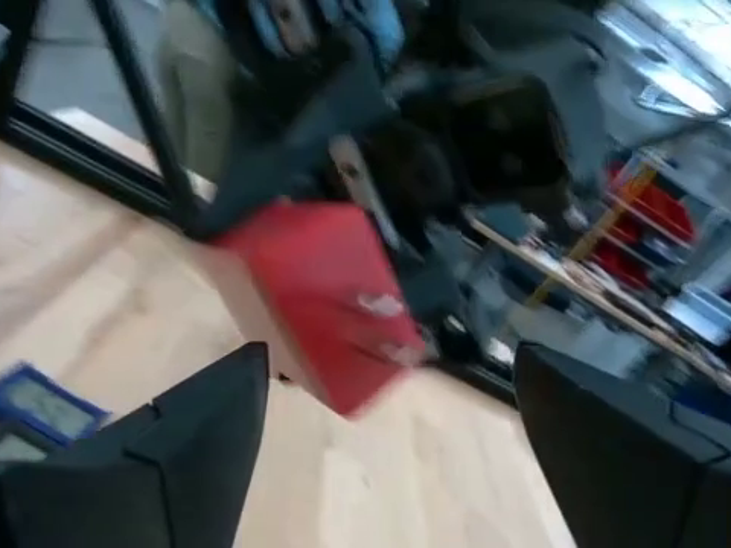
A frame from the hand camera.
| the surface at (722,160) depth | 181.4 inches. |
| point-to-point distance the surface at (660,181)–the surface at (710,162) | 16.7 inches. |
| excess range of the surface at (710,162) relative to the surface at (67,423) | 173.0 inches. |
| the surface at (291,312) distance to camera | 4.3 inches. |
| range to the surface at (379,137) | 7.7 inches. |
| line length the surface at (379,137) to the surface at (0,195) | 15.2 inches. |
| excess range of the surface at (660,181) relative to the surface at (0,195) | 173.3 inches. |
